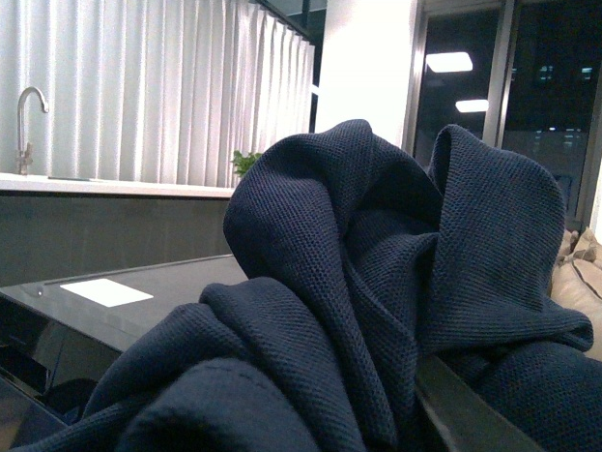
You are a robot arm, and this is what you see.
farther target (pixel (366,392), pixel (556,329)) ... pixel (556,329)
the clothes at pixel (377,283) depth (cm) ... 8.0
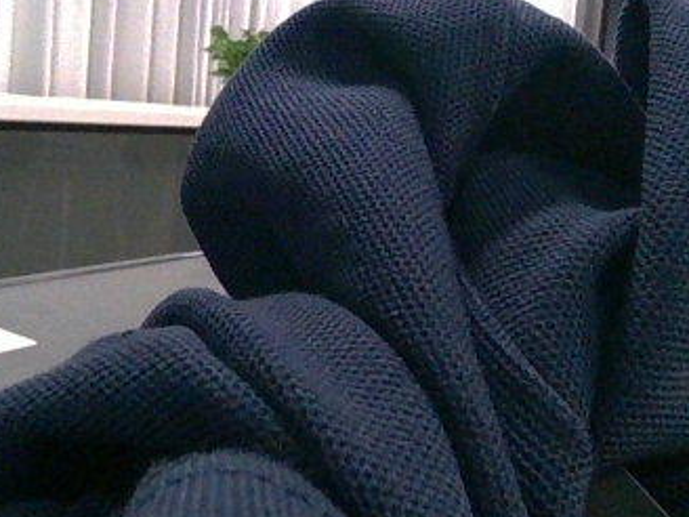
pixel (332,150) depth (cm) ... 8.2
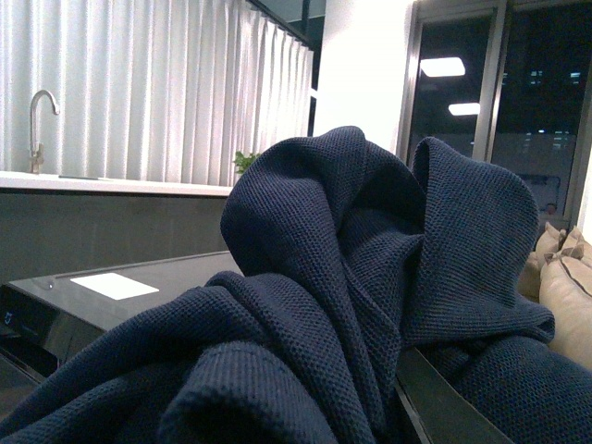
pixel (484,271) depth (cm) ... 8.9
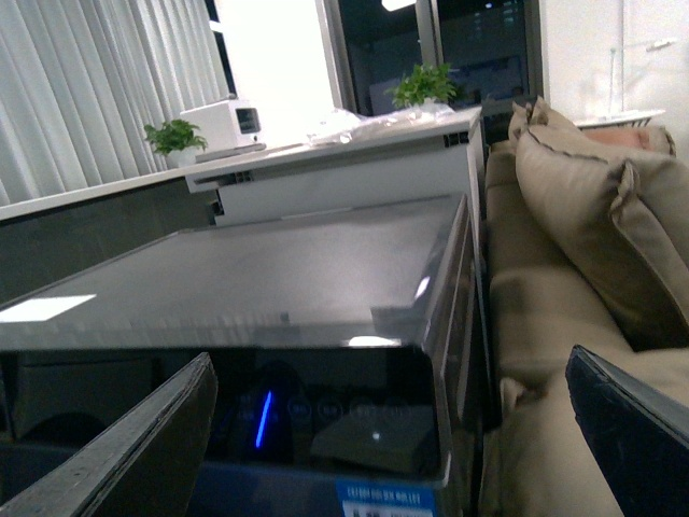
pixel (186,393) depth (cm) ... 8.6
